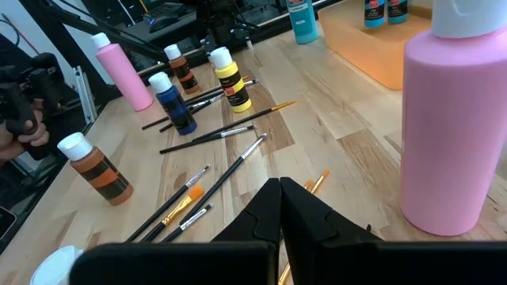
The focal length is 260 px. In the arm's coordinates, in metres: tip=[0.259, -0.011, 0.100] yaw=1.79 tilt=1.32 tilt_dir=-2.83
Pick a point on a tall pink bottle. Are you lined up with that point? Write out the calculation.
Tall pink bottle: pixel (454, 119)
Going straight down, the gripper lands: below the picture
Error right in the picture ≈ 0.087 m
Error up in the picture ≈ 0.033 m
Picture right, in the arm's axes = (cos(yaw), sin(yaw)) = (cos(1.79), sin(1.79)) = (-0.217, 0.976)
Picture up, in the arm's axes = (-sin(yaw), cos(yaw)) = (-0.976, -0.217)
Move = error right × picture right + error up × picture up = 0.087 × (-0.217, 0.976) + 0.033 × (-0.976, -0.217) = (-0.051, 0.078) m
Goal = tip + move = (0.259, -0.011) + (-0.051, 0.078) = (0.208, 0.067) m
Length of the move = √((-0.051)² + 0.078²) = 0.093 m
Lined up (within 0.02 m)? 0.093 ≥ 0.02, so no
